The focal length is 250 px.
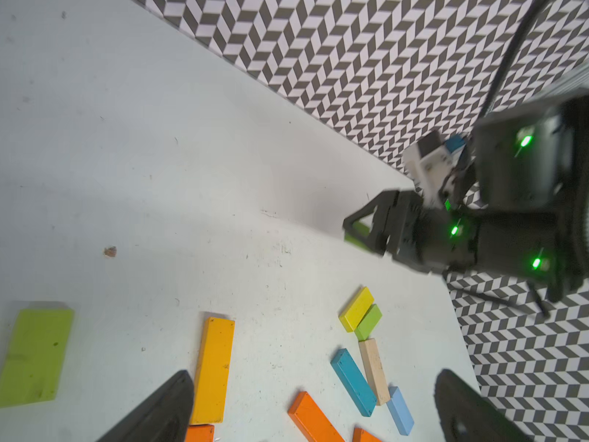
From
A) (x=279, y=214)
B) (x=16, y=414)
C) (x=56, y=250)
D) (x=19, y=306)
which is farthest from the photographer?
(x=279, y=214)

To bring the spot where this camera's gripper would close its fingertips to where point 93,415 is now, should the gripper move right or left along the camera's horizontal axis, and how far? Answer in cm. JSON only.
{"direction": "left", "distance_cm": 16.1}

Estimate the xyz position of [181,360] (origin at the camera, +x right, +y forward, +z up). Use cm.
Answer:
(-11.2, 24.0, -13.0)

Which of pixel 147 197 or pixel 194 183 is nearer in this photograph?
pixel 147 197

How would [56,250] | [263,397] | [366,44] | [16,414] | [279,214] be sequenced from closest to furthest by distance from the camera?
[16,414]
[56,250]
[263,397]
[279,214]
[366,44]

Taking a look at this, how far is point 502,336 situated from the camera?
0.62 m

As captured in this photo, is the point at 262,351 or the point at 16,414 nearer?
the point at 16,414

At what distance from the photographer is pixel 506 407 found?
0.58m

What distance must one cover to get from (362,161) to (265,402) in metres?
0.57

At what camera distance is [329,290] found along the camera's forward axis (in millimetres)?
405

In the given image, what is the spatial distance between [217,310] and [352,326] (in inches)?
8.61

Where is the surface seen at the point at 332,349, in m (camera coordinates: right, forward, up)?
(0.058, 0.360, -0.181)

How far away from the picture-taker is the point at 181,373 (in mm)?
86

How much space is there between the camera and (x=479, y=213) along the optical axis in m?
0.21

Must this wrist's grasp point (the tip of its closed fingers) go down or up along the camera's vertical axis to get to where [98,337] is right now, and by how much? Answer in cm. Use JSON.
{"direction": "down", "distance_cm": 3.8}

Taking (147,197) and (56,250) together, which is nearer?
(56,250)

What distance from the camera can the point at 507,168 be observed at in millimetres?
165

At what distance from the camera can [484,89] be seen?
623mm

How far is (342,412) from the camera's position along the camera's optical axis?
1.071 feet

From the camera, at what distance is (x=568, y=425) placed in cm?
49.8

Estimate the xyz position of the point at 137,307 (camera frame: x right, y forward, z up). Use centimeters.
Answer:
(-15.0, 23.7, -7.8)

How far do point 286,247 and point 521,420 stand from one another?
715 mm

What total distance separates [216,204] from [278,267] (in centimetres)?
12.0

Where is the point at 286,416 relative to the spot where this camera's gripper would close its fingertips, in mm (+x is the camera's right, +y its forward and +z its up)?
(-12, 187, -159)

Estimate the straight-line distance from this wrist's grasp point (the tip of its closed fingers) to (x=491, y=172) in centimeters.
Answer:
18.3

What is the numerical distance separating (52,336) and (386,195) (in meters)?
0.31

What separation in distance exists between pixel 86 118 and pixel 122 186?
0.08m
